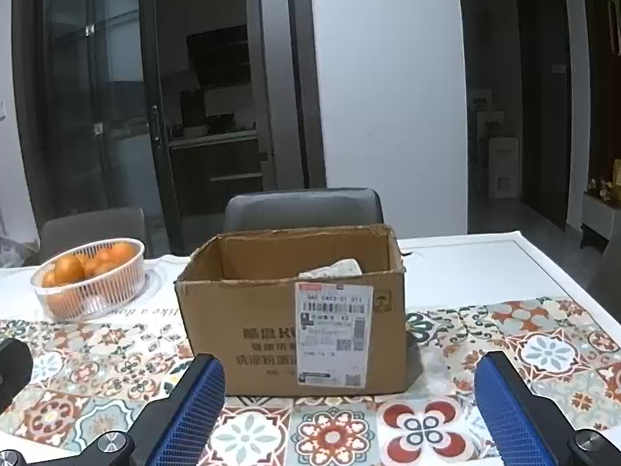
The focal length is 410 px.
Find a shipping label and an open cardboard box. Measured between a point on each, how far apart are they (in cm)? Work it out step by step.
Shipping label: at (333, 333), depth ≈ 39.6 cm
Open cardboard box: at (299, 313), depth ≈ 38.9 cm
Difference in the image plane ≈ 3.8 cm
Depth difference = 39.6 - 38.9 = 0.7 cm
Distance = √(difference in the image plane² + depth difference²) = √(3.8² + 0.7²) = 3.9 cm
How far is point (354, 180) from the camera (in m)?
1.624
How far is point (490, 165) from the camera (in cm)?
350.5
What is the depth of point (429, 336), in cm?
52.8
